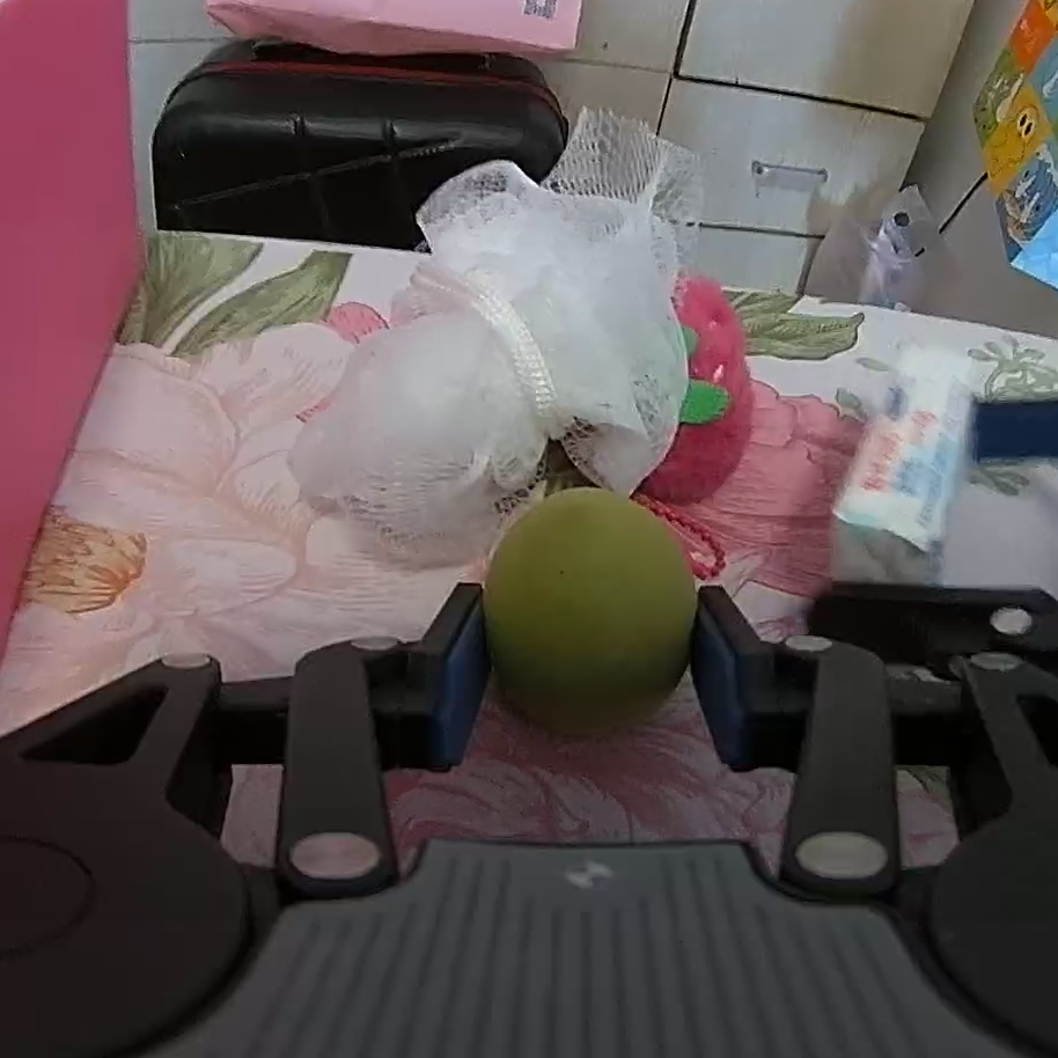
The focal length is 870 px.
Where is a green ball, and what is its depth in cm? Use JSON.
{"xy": [588, 590], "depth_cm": 12.9}
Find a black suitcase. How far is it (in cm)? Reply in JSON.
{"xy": [280, 141], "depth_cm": 64.4}
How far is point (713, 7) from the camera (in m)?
0.85
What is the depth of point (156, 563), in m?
0.17
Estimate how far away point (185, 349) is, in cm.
22.1
